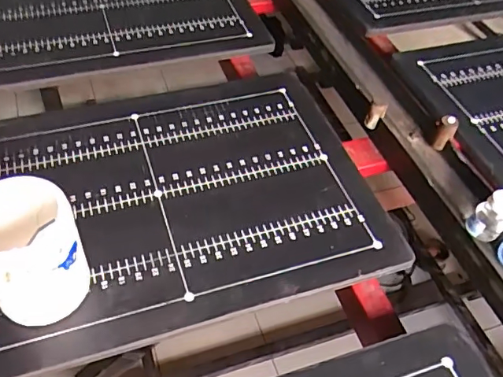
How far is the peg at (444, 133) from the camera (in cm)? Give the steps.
Edges: (450, 114), (439, 151)
Real size ≈ 5.6 cm
Apparent size = √((450 - 439)² + (151 - 114)²) = 39 px
Focal length ≈ 490 px
Distance = focal length × real size / apparent size = 490 × 5.6 / 39 = 70.4 cm
